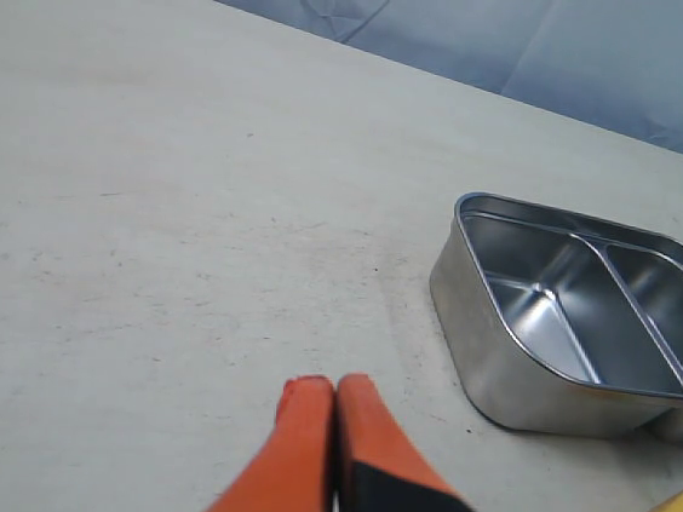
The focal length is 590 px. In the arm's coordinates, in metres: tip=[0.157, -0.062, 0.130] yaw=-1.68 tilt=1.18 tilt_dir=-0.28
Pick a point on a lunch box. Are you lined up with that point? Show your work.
Lunch box: pixel (488, 352)
Spot straight below the gripper: below the image
Offset right in the image ~ 0.128 m
Offset up in the image ~ 0.121 m
Image right, in the arm's axes = (cos(yaw), sin(yaw)) = (cos(-1.68), sin(-1.68)) = (-0.109, -0.994)
Image up, in the arm's axes = (-sin(yaw), cos(yaw)) = (0.994, -0.109)
Move = offset right * image right + offset up * image up = 0.128 * (-0.109, -0.994) + 0.121 * (0.994, -0.109) = (0.106, -0.140) m
New position = tip + move = (0.157, -0.062) + (0.106, -0.140) = (0.263, -0.202) m
Length of the move = sqrt(0.106**2 + (-0.140)**2) = 0.176 m
Lined up (within 0.02 m)? 0.176 >= 0.02, so no
